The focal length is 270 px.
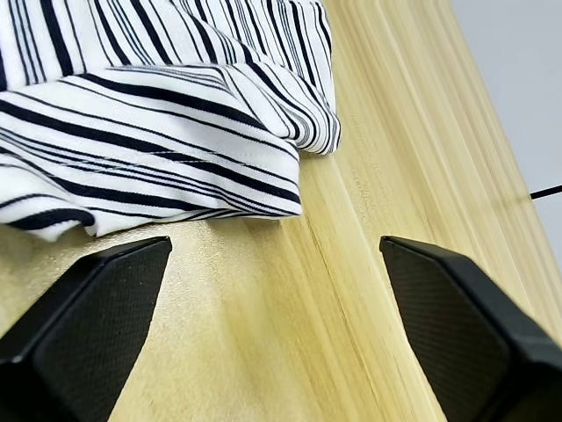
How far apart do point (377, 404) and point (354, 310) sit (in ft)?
0.19

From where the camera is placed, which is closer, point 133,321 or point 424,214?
point 133,321

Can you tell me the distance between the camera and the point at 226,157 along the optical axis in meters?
0.13

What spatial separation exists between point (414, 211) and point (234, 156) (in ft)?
0.67

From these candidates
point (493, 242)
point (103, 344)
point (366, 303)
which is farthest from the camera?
point (493, 242)

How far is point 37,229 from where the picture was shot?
0.267ft

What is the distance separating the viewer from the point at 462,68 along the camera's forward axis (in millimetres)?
537

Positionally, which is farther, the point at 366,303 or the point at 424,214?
the point at 424,214

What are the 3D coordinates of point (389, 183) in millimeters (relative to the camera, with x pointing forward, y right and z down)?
(249, 104, -39)

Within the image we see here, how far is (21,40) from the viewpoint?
9.5cm

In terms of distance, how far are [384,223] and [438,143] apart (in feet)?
0.65

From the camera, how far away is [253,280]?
14.2cm

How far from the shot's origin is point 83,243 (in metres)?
0.10

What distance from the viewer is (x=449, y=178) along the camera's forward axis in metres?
0.34

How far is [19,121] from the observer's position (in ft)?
0.29

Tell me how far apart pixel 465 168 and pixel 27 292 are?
47.3 centimetres

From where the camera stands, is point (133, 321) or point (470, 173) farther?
point (470, 173)

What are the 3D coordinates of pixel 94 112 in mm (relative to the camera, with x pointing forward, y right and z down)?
(104, -72, -44)

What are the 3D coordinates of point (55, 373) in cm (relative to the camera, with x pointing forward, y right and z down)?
(5.0, -4.2, 2.8)

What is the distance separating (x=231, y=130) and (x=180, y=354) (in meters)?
0.10

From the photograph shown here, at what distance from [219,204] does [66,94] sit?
0.234ft

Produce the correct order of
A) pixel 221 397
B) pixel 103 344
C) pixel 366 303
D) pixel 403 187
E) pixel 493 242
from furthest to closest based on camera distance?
pixel 493 242, pixel 403 187, pixel 366 303, pixel 221 397, pixel 103 344

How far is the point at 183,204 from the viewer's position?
0.12m
